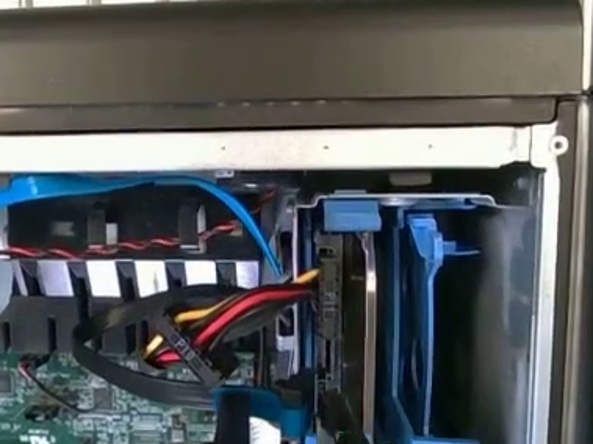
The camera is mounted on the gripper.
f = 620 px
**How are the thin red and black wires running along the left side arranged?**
Twisted around each other

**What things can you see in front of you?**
I can see an open computer case with a green circuit board, coloured cables, a drive and blue plastic brackets.

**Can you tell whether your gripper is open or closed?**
No, I can't clearly make out the gripper's fingers in this view, so I can't tell.

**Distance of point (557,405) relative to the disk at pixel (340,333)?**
6.5 cm

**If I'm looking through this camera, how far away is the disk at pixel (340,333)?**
19.5 cm

